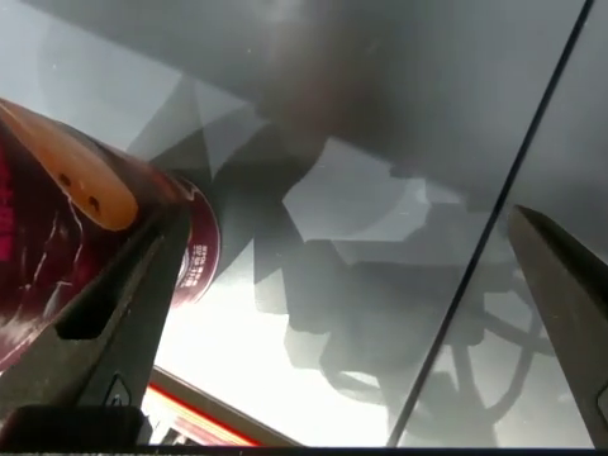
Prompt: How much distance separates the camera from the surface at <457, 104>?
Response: 19.8 cm.

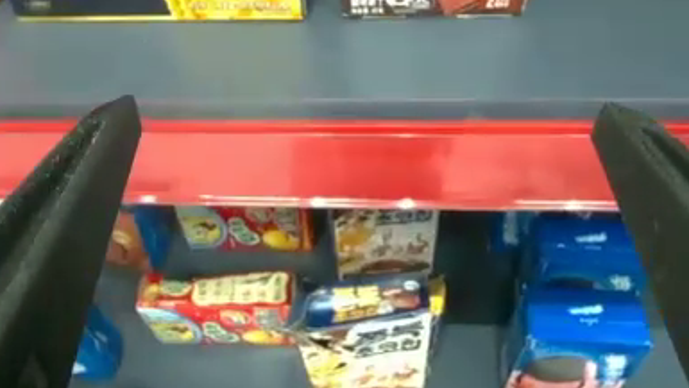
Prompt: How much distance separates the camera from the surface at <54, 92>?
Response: 26.7 cm.

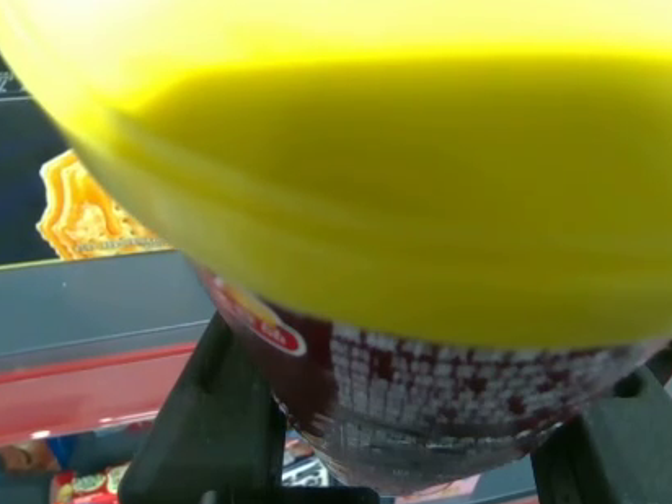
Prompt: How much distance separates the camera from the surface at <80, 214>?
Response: 29.3 cm.

